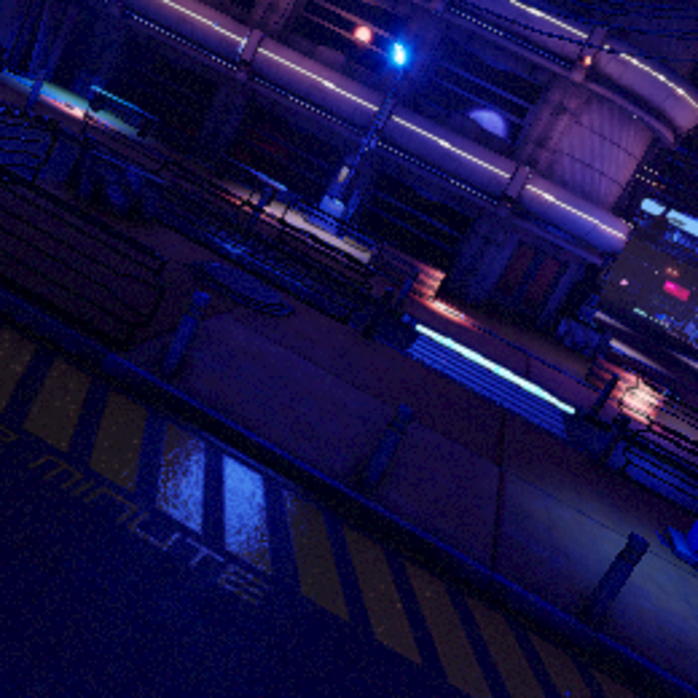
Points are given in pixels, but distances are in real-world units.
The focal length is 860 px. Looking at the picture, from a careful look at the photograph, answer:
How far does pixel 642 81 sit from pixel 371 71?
8.63m

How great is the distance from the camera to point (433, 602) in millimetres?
8665

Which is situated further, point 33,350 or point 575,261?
point 575,261

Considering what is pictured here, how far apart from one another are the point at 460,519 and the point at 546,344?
18761 millimetres

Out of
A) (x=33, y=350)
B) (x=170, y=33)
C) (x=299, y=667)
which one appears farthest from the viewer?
(x=170, y=33)

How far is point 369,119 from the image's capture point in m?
27.7

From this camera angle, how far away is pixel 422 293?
84.0 feet

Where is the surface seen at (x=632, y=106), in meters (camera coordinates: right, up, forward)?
(8.80, 7.62, 26.83)

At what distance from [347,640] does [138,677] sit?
2.13m

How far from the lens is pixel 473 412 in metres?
15.6

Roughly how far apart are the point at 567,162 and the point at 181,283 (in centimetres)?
1750

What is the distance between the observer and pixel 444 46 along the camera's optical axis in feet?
91.8

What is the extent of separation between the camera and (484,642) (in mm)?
8416

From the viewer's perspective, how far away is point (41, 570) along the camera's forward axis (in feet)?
20.4

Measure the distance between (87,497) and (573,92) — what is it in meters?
23.7

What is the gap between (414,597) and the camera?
857 cm

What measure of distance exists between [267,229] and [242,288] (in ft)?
26.3

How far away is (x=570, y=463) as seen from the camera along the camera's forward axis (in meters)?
15.6

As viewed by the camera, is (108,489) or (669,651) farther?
(669,651)

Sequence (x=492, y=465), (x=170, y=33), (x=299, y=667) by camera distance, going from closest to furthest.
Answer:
(x=299, y=667) < (x=492, y=465) < (x=170, y=33)

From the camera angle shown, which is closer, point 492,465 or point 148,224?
point 492,465

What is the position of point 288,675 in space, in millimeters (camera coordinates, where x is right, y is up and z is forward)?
(-464, -2438, 6495)

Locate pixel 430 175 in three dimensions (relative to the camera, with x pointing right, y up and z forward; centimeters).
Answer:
(262, 566, 2786)
